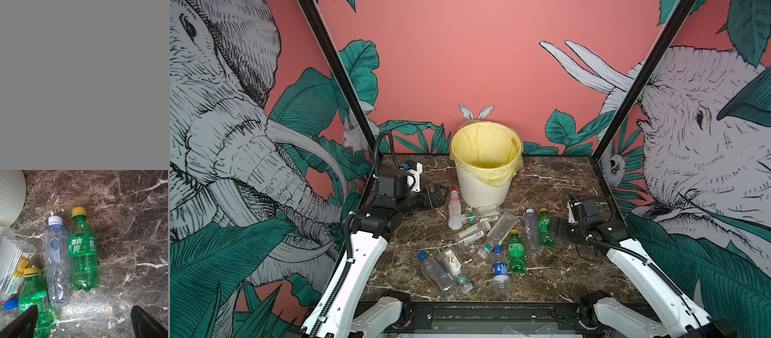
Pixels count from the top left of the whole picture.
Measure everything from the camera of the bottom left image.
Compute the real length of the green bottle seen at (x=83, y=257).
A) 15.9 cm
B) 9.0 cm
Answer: A
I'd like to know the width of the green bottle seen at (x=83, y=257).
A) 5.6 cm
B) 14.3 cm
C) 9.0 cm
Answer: A
